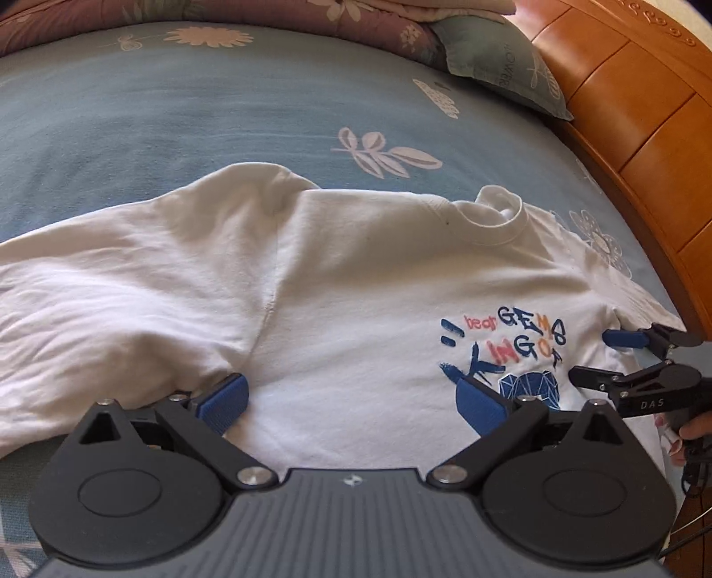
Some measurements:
I'd like the distance from the camera to the grey-green pillow at <503, 62>. Give it in cm. No need to be exact. 55
Let me check the distance from the white long-sleeved shirt at <356, 275> to the grey-green pillow at <503, 62>. Give it in cm. No need to be exact. 72
Depth-wise, how much farther is the blue flowered sheet at <178, 110> than the white long-sleeved shirt at <356, 275>? Give it in cm. No need to be exact. 4
Looking at this photo, what's the depth of the point at <304, 558>? Give it in cm. No need to be exact. 4
Check: the point at <184, 211> nearer than 10cm to camera? Return a boolean. false
how far behind the point at <438, 345>, depth-wise, is the point at <489, 41>? Give it in cm. No need to be exact. 34
